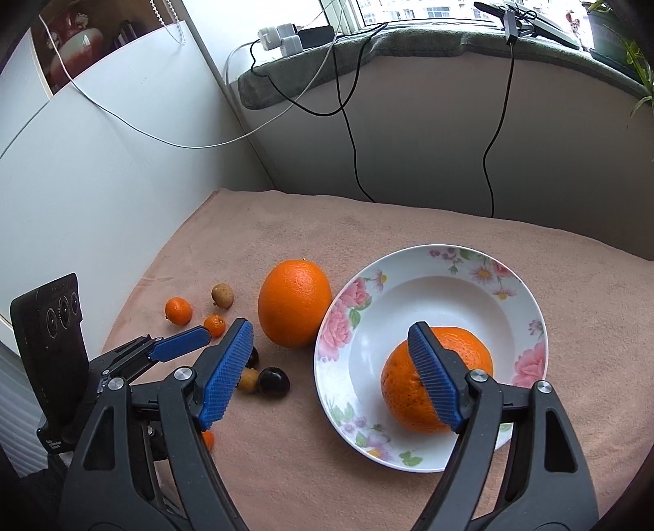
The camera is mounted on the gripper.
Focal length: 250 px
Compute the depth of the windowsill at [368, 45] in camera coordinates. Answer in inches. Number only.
9.9
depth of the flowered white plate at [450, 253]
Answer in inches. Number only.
7.9
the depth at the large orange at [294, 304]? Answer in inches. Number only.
7.4
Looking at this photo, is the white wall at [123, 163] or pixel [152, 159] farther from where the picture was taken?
pixel [152, 159]
